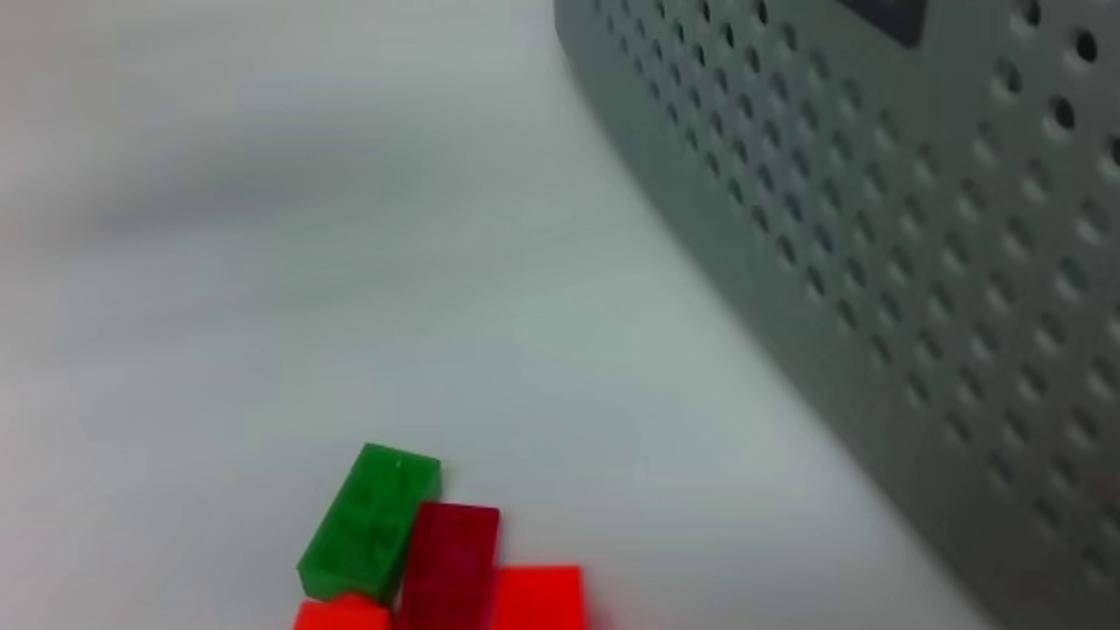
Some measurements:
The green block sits 234 mm from the camera.
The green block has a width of 17 mm.
